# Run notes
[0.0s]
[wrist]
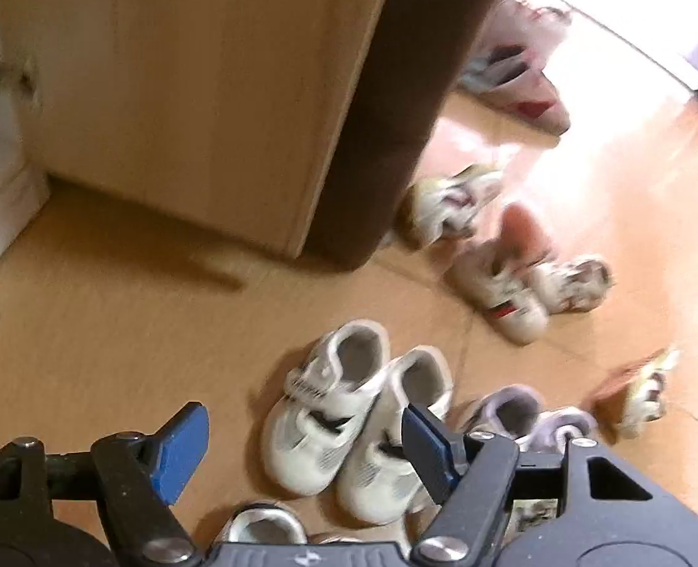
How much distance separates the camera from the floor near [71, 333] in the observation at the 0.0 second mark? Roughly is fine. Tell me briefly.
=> Estimated at 38 cm.
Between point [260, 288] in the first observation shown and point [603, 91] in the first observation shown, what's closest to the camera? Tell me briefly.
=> Closer: point [260, 288] in the first observation shown
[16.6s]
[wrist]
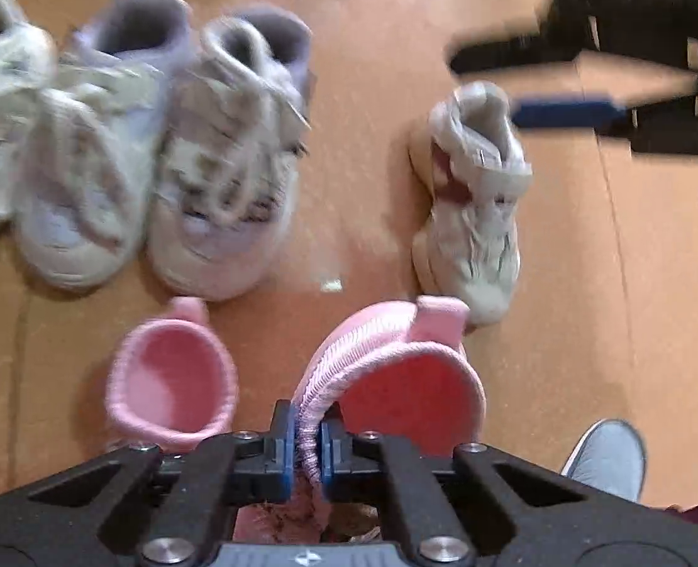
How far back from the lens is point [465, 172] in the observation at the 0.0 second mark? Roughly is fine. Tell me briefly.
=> Somewhere near 56 cm.
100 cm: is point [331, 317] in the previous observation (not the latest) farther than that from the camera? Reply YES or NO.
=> NO.
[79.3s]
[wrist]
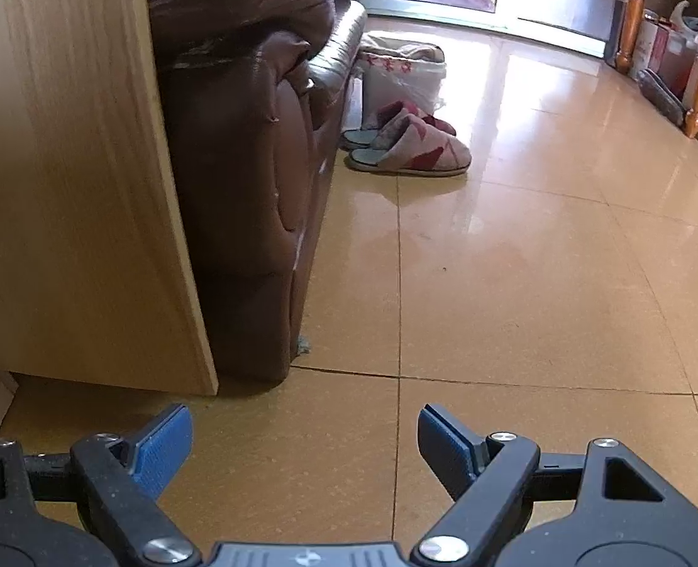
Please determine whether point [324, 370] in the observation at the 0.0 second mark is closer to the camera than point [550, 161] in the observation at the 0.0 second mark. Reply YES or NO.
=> YES.
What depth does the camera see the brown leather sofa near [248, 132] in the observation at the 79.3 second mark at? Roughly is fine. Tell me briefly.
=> Maybe 29 cm.
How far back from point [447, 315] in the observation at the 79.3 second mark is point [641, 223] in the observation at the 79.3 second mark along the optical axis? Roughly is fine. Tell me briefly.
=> 23 cm farther.
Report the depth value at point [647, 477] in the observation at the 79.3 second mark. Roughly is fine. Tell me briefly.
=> Depth: 7 cm.
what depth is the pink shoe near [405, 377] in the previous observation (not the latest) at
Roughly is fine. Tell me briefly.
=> Depth: 14 cm.
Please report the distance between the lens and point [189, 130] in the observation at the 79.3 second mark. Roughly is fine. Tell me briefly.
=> It's 28 cm away.
